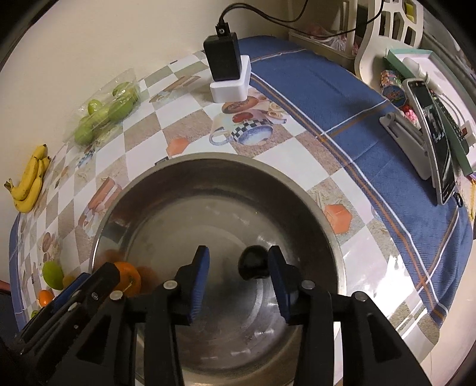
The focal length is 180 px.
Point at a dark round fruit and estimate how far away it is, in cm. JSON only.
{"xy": [253, 259], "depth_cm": 13.1}
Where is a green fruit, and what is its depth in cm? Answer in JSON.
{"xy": [95, 105], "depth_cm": 26.3}
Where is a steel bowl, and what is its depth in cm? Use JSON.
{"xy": [225, 202], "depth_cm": 17.0}
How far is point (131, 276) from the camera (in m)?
0.14
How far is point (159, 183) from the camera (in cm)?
16.9
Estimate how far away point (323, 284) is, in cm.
11.5
